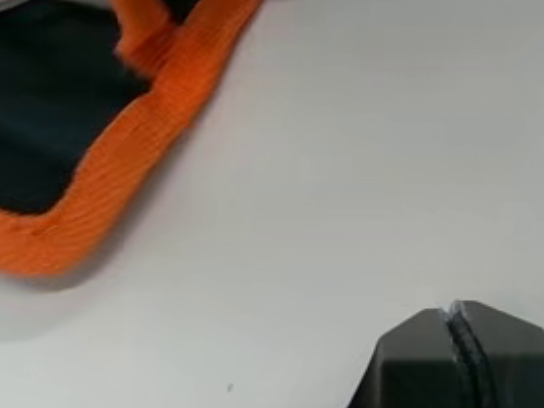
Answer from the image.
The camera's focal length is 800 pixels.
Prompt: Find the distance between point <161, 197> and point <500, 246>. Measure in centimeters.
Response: ~5.5cm

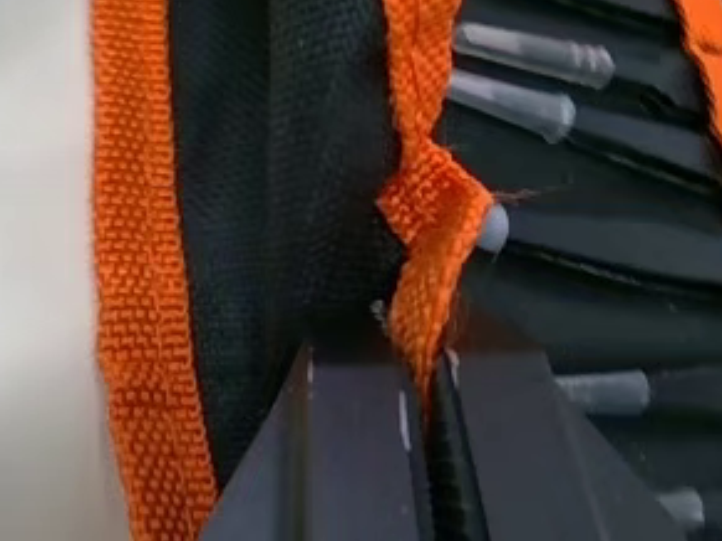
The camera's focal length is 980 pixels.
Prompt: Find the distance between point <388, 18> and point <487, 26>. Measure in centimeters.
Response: ~4.4cm

